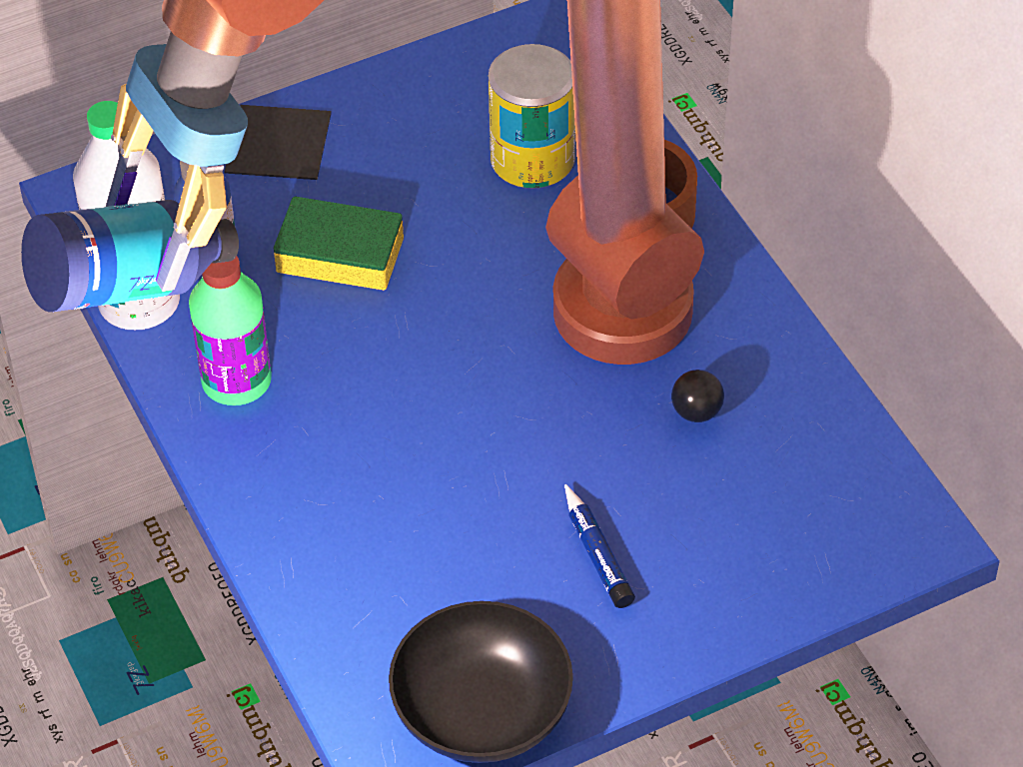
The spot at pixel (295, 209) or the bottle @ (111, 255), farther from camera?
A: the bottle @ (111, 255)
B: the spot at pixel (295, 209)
B
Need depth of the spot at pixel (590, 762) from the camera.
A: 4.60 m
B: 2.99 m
B
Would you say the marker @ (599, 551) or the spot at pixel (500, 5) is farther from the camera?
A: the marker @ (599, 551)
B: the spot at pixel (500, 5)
B
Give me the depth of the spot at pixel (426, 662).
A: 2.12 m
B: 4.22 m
A
